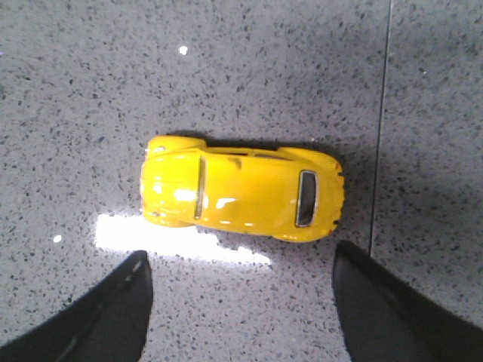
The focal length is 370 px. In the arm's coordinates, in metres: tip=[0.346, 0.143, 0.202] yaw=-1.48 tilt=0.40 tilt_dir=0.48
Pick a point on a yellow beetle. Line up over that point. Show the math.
Yellow beetle: pixel (282, 194)
Spot straight below the gripper: (267, 241)
Gap right in the picture ~ 0.008 m
Gap up in the picture ~ 0.022 m
Picture right, in the arm's axes = (cos(yaw), sin(yaw)) = (cos(-1.48), sin(-1.48)) = (0.091, -0.996)
Picture up, in the arm's axes = (-sin(yaw), cos(yaw)) = (0.996, 0.091)
Move = gap right * picture right + gap up * picture up = 0.008 * (0.091, -0.996) + 0.022 * (0.996, 0.091) = (0.023, -0.006) m
New position = tip + move = (0.346, 0.143) + (0.023, -0.006) = (0.369, 0.137) m
Length of the move = sqrt(0.023**2 + (-0.006)**2) = 0.024 m
Lined up to begin with (within 0.02 m)? 0.024 >= 0.02, so no
